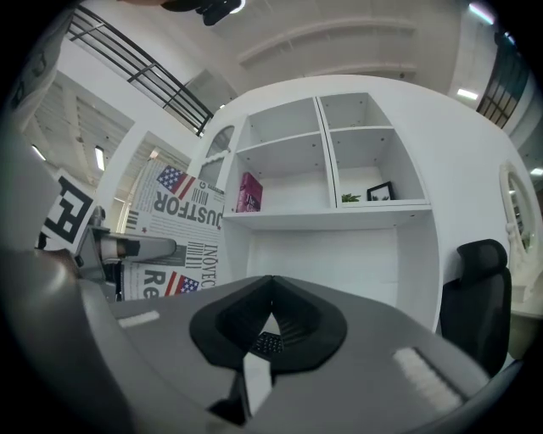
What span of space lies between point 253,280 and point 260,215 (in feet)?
1.059

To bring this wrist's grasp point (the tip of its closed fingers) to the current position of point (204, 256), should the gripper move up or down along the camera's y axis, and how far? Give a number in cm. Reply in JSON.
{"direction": "down", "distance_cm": 2.5}

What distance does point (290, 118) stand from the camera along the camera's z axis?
25.18 inches

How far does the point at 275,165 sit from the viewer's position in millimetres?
630

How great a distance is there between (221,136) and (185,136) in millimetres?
1492

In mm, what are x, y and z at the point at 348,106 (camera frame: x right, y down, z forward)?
(397, -570, 494)

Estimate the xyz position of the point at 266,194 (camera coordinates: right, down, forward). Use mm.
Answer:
(-34, -113, 718)

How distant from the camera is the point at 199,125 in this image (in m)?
1.923

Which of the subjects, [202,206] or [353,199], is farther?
[353,199]

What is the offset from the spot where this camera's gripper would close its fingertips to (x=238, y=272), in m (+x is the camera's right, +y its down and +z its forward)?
(-0.149, 0.214, 0.439)

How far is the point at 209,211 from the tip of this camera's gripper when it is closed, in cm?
18.5

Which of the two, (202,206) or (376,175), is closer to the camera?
(202,206)

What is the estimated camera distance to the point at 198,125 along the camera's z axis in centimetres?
189.8

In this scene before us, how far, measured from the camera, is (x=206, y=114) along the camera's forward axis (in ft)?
6.556

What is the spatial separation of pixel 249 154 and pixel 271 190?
0.756 ft

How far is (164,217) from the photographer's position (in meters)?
0.163

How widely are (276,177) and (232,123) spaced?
44.1 cm

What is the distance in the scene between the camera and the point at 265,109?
60.1 cm

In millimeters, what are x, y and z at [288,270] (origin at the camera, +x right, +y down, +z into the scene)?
(70, 261, 559)

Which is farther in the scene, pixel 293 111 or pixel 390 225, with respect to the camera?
pixel 293 111

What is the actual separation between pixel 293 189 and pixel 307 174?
114 mm

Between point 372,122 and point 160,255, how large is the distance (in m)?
0.892

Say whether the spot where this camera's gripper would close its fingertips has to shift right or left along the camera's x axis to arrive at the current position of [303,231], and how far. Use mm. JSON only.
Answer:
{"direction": "right", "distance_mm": 149}

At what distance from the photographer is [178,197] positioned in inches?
7.30

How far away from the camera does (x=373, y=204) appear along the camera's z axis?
287 millimetres

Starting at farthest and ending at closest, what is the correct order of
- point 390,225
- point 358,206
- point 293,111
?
point 293,111 > point 390,225 > point 358,206

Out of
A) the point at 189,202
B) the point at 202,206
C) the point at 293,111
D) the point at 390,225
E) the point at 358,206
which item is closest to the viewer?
the point at 189,202
